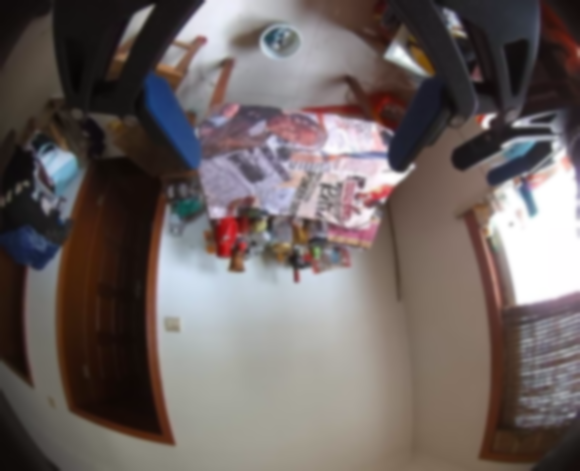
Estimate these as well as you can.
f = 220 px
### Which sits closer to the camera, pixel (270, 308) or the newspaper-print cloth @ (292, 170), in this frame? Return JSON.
{"result": "newspaper-print cloth @ (292, 170)"}

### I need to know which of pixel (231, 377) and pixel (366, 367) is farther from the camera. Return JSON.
{"result": "pixel (366, 367)"}

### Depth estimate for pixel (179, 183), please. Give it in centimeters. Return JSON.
{"result_cm": 104.9}

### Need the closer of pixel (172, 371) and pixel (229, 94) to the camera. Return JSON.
{"result": "pixel (172, 371)"}

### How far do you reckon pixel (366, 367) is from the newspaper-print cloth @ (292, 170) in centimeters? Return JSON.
{"result_cm": 115.8}

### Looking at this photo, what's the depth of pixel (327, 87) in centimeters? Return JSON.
{"result_cm": 108.2}

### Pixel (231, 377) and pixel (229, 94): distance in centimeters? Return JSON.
{"result_cm": 153.8}

